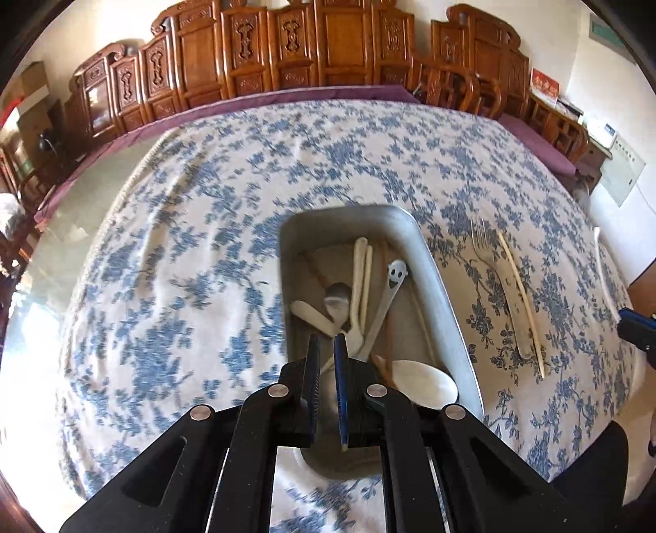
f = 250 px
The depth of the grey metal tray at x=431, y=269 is 19 centimeters.
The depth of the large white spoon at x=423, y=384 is 17 centimeters.
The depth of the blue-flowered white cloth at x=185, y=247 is 27 centimeters.
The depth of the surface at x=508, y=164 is 39 centimeters.
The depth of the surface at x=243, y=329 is 22 centimeters.
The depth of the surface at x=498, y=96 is 54 centimeters.
